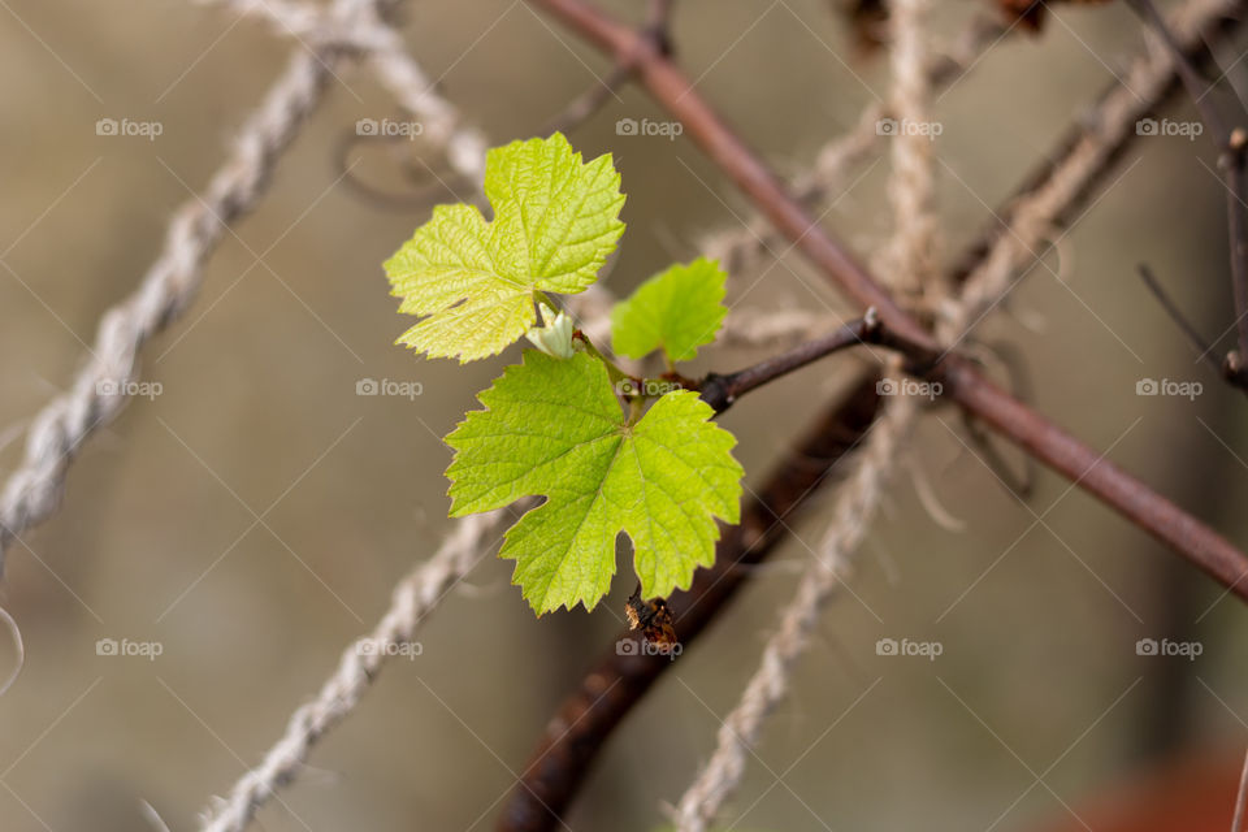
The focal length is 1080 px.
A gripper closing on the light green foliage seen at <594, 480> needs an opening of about 5 cm.
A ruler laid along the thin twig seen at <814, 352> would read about 4 cm.
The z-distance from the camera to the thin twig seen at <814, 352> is 19 cm.
